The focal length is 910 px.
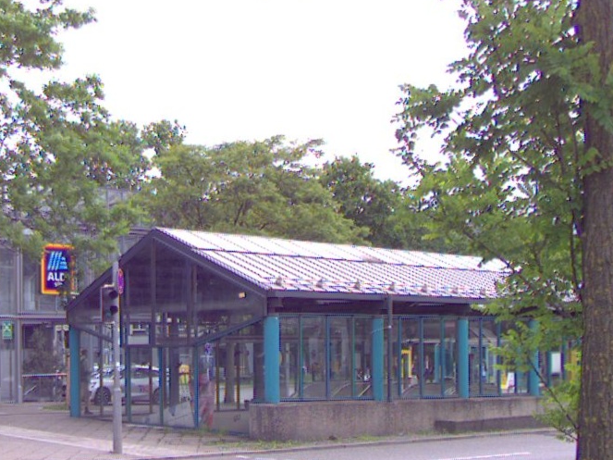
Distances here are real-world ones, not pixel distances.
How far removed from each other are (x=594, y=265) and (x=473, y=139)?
0.81 m

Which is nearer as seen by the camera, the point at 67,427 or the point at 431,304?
the point at 67,427

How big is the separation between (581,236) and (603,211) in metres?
0.14

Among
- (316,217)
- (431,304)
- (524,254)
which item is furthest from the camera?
(316,217)

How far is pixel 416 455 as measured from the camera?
15445 millimetres

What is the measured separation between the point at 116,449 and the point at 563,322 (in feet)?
38.1

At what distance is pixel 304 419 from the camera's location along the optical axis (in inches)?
759

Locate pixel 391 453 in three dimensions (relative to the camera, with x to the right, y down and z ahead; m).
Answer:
(1.39, 3.58, 15.55)

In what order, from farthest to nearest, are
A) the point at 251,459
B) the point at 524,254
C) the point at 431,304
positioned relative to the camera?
the point at 431,304 > the point at 251,459 > the point at 524,254

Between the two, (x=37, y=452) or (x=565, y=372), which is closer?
(x=565, y=372)

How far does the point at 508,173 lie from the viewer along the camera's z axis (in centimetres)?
594

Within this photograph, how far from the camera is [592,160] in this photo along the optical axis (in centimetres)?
469

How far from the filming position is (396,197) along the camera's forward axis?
499 cm

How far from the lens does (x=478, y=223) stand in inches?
221

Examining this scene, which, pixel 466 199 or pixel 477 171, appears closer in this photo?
pixel 466 199

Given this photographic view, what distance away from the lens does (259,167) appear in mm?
32135

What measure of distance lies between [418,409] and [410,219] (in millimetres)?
17817

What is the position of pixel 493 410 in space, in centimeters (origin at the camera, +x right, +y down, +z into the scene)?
(451, 434, 2378)

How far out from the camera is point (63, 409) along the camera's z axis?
76.4 ft

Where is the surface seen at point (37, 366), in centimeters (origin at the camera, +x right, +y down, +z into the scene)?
(-1127, 540, 3704)

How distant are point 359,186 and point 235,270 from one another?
50.0 meters

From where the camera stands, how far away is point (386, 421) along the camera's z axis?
21.2 m

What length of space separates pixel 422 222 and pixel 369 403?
1645 cm
